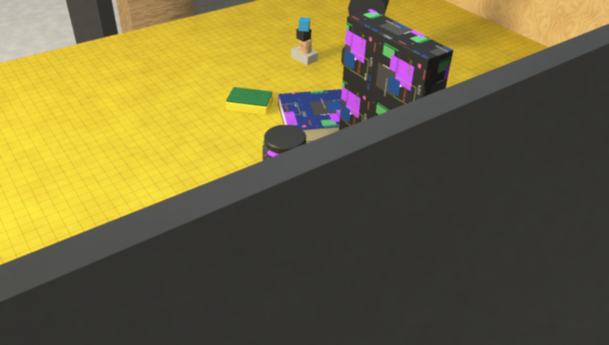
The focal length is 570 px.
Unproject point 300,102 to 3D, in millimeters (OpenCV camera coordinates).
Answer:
(-9, -153, 1250)

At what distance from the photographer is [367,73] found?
100.0 cm

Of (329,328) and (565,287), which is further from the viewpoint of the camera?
(565,287)

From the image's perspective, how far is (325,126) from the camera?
1.178 m

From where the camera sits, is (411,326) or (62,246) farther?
(411,326)

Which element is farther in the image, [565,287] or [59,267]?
[565,287]

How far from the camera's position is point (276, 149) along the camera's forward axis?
3.217 feet

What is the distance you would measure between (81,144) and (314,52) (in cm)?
61.5

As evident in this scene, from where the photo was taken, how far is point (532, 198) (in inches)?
18.95

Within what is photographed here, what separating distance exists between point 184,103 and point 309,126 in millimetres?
310

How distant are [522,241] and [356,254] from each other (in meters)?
0.231

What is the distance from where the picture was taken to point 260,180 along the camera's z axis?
28.3 centimetres

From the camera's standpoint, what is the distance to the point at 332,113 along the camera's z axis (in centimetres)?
121.7

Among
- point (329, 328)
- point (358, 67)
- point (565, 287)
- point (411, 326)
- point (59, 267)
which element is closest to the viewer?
point (59, 267)

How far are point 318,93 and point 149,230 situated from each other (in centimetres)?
105.2

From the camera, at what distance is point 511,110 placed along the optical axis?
1.247 ft

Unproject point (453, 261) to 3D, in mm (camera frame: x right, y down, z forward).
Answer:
(118, 71, 455)

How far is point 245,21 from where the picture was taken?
1.649m

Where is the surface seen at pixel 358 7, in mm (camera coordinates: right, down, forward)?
(126, -382, 1330)

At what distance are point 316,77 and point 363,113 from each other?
1.243 ft

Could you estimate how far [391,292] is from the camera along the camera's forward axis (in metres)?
0.418

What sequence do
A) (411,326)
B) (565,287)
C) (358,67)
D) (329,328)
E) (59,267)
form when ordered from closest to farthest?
(59,267) → (329,328) → (411,326) → (565,287) → (358,67)

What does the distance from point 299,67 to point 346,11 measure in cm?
38.1
